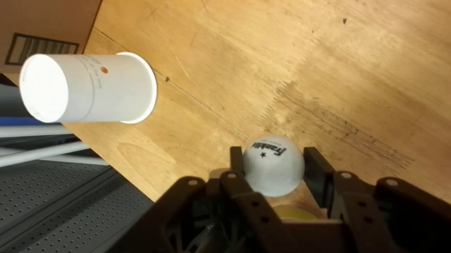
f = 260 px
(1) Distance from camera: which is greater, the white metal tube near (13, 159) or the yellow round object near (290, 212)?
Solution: The white metal tube, by depth.
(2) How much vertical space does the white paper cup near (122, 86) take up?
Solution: It's 10.9cm tall.
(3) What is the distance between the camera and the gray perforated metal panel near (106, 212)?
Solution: 100.4cm from the camera.
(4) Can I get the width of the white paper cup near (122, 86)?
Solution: 6.5cm, roughly.
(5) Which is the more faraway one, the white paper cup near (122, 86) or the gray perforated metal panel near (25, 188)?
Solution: I'd go with the gray perforated metal panel.
